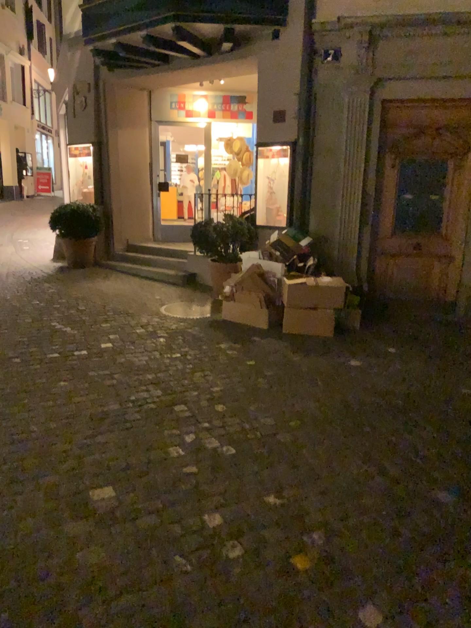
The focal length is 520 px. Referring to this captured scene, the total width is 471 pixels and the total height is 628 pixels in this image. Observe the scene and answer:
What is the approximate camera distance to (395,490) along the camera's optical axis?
2582 mm

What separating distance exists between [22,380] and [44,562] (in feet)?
6.43

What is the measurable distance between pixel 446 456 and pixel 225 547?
155 centimetres

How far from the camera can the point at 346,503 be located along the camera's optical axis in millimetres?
2447

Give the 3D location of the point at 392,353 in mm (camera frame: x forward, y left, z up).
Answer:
(4688, -1426, -417)

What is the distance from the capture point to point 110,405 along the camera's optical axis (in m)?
3.38

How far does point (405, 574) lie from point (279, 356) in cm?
269

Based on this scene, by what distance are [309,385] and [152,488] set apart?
5.78 ft

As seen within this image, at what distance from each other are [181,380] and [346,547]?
1.99 m

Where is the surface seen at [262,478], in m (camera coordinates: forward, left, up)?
(2.61, -0.14, -0.86)

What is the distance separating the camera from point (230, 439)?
9.89 ft

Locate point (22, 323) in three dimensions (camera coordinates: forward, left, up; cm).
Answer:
(495, 202, -16)

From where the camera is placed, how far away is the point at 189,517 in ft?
7.42

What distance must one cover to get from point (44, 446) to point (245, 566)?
54.6 inches

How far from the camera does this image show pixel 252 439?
3031mm

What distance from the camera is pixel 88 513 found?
2.26 meters

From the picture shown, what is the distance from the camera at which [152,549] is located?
2049 mm

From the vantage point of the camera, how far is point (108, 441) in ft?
9.53
